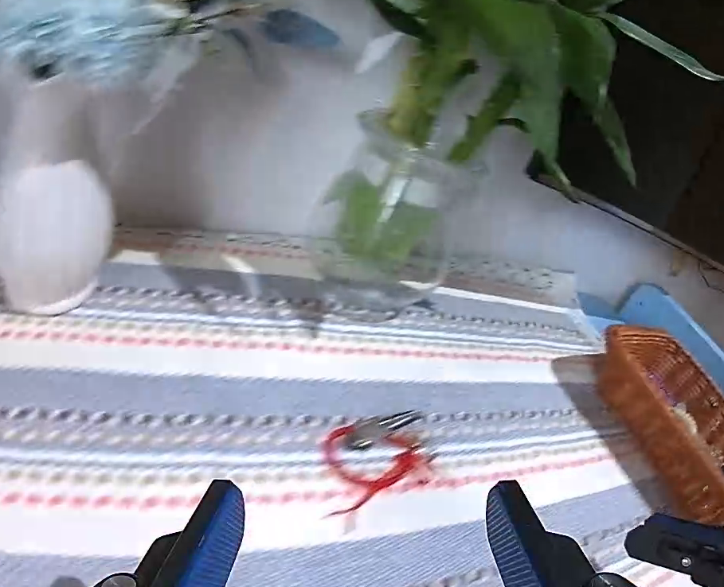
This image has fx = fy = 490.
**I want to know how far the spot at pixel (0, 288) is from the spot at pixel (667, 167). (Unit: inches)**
24.0 inches

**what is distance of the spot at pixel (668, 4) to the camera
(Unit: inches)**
12.0 inches

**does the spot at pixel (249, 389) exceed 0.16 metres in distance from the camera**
yes

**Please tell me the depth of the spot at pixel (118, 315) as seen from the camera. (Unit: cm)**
32.4 centimetres

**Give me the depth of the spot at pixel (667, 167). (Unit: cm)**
42.6 centimetres

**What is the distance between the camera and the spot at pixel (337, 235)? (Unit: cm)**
42.0 centimetres

